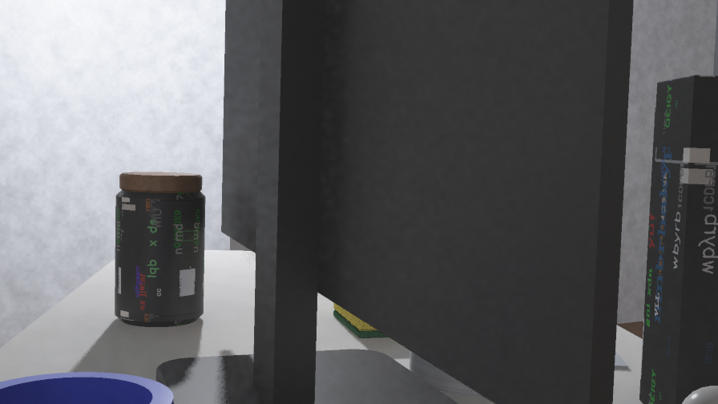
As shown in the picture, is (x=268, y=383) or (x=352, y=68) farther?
(x=268, y=383)

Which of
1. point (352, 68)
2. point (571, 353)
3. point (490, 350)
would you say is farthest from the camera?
point (352, 68)

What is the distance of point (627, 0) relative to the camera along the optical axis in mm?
245

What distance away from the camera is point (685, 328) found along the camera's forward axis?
20.23 inches

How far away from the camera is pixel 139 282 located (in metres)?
0.755

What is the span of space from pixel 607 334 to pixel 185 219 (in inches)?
21.92

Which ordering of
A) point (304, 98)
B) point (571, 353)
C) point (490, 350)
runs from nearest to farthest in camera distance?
point (571, 353), point (490, 350), point (304, 98)

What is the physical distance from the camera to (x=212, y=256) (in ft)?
4.000

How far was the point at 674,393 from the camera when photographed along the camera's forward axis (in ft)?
1.704

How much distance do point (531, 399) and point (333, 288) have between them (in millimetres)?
215

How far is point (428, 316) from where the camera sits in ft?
1.184

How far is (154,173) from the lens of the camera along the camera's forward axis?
78.7cm

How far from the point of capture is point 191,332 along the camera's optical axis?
0.749 meters

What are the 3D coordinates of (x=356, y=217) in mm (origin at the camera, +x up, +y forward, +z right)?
(-8, 449, -1)

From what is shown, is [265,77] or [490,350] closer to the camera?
[490,350]

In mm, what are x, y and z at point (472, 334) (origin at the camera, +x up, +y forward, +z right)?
(-49, 323, 42)

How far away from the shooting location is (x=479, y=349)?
1.040 ft

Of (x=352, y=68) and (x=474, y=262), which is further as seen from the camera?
(x=352, y=68)

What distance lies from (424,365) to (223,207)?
0.284 m

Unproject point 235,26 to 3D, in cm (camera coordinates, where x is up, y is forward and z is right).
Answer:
(15.2, 75.9, -10.7)

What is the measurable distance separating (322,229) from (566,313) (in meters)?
0.257

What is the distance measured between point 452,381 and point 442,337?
25.3cm
